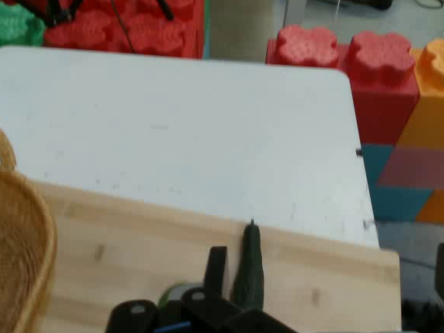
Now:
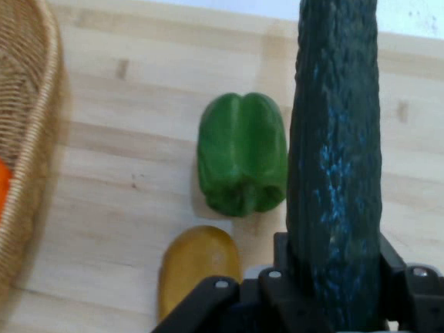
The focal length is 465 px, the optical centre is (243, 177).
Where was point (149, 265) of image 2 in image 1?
out of view
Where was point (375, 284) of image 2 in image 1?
out of view
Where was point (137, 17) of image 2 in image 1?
[116, 210]
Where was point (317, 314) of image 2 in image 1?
on the gripper
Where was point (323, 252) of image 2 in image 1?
out of view
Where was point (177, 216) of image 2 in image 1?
out of view
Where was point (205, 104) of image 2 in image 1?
[163, 284]
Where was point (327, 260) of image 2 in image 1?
out of view
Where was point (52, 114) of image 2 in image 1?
[41, 297]
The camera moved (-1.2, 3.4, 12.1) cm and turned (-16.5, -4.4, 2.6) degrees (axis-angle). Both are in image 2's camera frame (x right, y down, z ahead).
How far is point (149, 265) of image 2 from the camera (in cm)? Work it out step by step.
Match in image 1: out of view, so can't triangulate
Estimated depth ≈ 35.0 cm
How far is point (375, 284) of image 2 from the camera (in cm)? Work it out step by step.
Match in image 1: out of view, so can't triangulate
Estimated depth ≈ 14.2 cm
